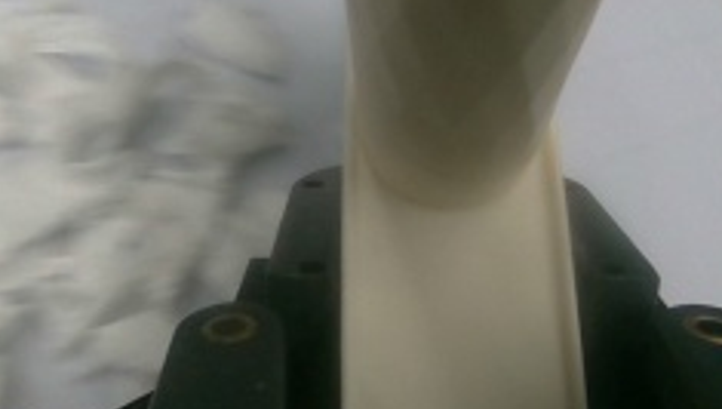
In this picture, how far from the camera is point 268,204?
A) 0.15 m B) 0.26 m C) 0.09 m D) 0.05 m

A)

how far apart point 44,173 and point 158,309
A) 0.01 m B) 0.02 m C) 0.06 m D) 0.03 m

D)

Quick one: point 152,213 or point 551,235, which is farther out from the camera?
A) point 152,213 B) point 551,235

A)

Going by depth from the camera, is point 425,302 the nearer one relative to point 4,173?
A) Yes B) No

A)

So how far away from us is point 158,309 in this picture?
A) 0.21 m B) 0.08 m C) 0.13 m D) 0.05 m

C)

Depth of point 44,173 from the viewer?
A) 0.09 m B) 0.13 m C) 0.06 m

B)

